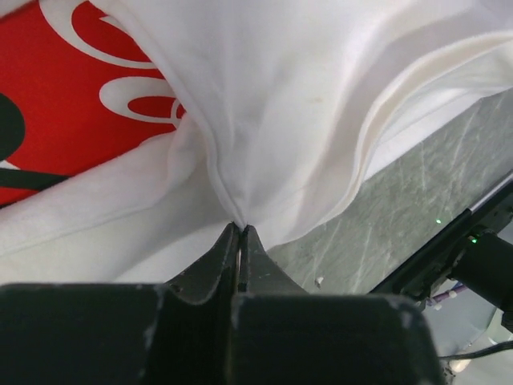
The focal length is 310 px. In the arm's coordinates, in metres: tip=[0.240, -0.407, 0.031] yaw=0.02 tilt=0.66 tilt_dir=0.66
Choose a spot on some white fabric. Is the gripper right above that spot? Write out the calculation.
White fabric: pixel (303, 94)
Spot straight below the gripper: (227, 216)
Error right in the picture: about 0.039 m
Error up in the picture: about 0.058 m
Picture right, in the arm's axes = (cos(yaw), sin(yaw)) = (cos(0.02), sin(0.02)) = (1.000, 0.020)
Picture up, in the arm's axes = (-sin(yaw), cos(yaw)) = (-0.020, 1.000)
Move = error right * picture right + error up * picture up = 0.039 * (1.000, 0.020) + 0.058 * (-0.020, 1.000) = (0.038, 0.059) m
New position = tip + move = (0.240, -0.407) + (0.038, 0.059) = (0.278, -0.348) m
Distance to move = sqrt(0.038^2 + 0.059^2) = 0.070 m
Lined up (within 0.02 m)? 0.070 >= 0.02, so no
